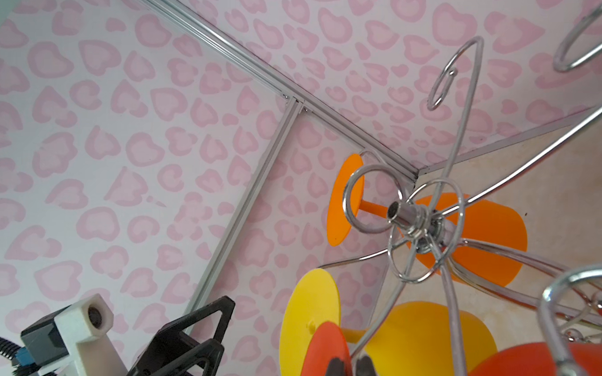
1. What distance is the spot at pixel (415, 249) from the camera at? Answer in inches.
About 6.2 in.
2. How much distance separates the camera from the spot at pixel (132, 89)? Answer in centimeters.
It's 73.9 cm away.
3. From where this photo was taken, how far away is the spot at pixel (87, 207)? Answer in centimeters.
68.6 cm from the camera.
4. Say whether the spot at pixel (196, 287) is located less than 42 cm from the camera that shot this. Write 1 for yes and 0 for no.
0
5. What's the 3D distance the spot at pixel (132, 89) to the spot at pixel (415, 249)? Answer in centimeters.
I'd say 75.7 cm.
